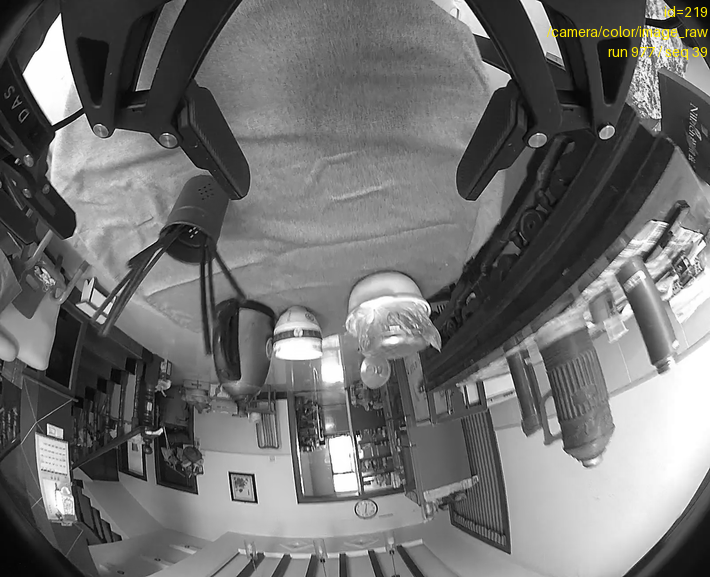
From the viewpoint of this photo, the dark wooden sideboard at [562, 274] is 32.2 cm away.
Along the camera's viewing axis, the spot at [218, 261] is 25.3 cm out.
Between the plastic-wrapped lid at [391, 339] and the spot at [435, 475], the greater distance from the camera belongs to the spot at [435, 475].
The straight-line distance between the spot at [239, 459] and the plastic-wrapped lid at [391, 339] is 465.7 cm.
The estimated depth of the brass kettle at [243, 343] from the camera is 53.1 cm.
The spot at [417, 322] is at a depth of 49.8 cm.
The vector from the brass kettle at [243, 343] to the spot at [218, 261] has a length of 33.7 cm.
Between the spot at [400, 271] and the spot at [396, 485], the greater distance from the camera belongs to the spot at [396, 485].
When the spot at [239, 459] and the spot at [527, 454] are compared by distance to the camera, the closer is the spot at [527, 454].
